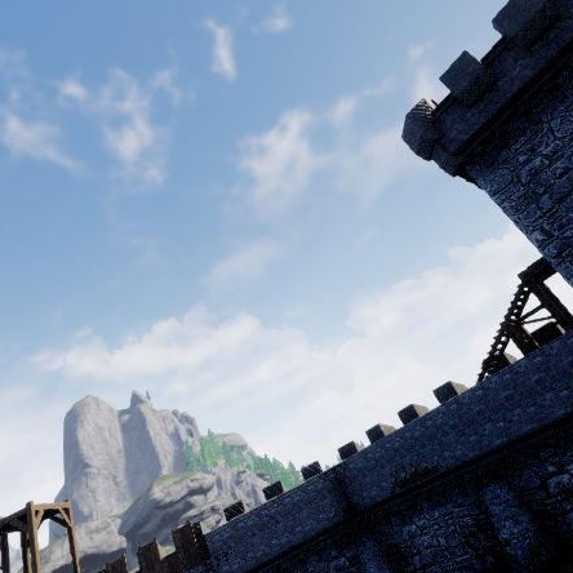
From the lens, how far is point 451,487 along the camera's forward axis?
814 inches

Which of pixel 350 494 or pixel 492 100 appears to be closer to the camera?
pixel 492 100

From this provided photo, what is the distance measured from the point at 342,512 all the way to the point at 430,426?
25.5ft

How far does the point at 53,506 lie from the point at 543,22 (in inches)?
1401

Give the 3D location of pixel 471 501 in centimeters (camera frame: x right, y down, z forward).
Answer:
(863, 981, 1997)

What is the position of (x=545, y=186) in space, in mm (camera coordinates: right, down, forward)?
(9239, -3642, 14318)

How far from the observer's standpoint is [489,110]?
15.1 m

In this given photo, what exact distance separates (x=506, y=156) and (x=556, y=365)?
869cm

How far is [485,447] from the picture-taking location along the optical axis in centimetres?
1899

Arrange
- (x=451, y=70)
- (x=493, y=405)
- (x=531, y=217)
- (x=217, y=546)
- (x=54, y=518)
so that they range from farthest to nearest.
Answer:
(x=54, y=518), (x=217, y=546), (x=493, y=405), (x=451, y=70), (x=531, y=217)

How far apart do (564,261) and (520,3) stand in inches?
366

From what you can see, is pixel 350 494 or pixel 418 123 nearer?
pixel 418 123

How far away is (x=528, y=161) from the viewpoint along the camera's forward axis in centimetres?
1467

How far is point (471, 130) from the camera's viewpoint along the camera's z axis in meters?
15.6

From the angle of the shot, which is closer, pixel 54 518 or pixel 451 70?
pixel 451 70

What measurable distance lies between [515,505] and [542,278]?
1013cm

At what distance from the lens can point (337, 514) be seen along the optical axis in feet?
79.7

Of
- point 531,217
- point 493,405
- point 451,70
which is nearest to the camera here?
point 531,217

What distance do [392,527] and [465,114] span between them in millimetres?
20816

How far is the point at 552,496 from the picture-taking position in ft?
57.8

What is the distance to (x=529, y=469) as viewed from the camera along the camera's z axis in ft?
59.7

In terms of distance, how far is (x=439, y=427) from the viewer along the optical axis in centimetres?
2051

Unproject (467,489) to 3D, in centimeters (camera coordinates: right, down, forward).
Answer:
(852, 934, 2009)
